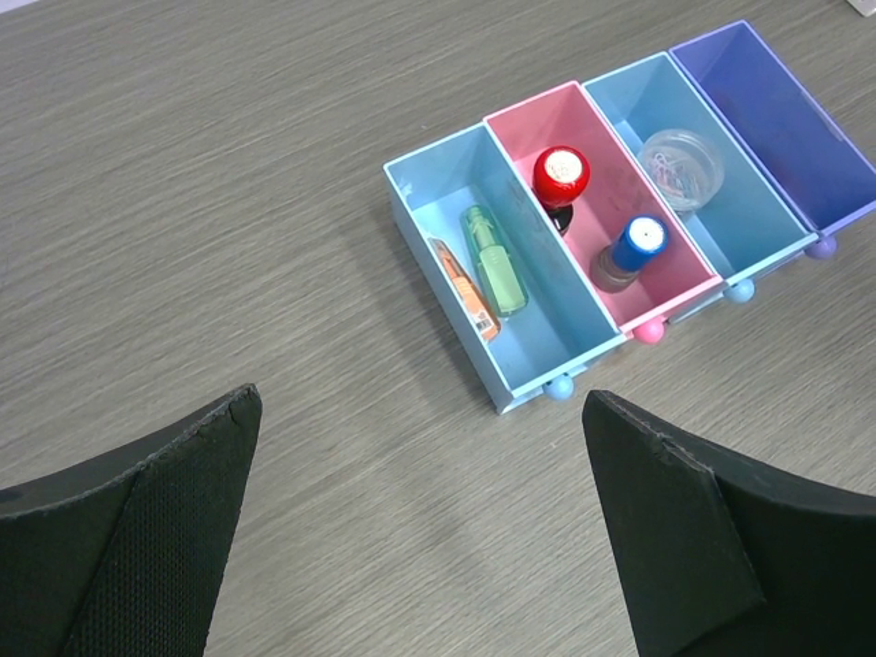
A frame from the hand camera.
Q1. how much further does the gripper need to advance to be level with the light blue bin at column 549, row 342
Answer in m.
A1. About 0.153 m

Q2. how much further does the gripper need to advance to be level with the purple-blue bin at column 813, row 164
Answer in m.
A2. About 0.260 m

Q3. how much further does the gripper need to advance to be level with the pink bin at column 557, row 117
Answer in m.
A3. About 0.285 m

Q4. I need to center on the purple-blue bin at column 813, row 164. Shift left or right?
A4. Right

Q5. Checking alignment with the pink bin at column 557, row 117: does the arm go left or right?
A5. Right

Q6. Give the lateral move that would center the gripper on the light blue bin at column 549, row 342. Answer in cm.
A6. 8.2 cm right

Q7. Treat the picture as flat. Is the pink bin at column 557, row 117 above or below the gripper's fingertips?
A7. Above

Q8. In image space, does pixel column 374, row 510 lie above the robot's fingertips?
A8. No

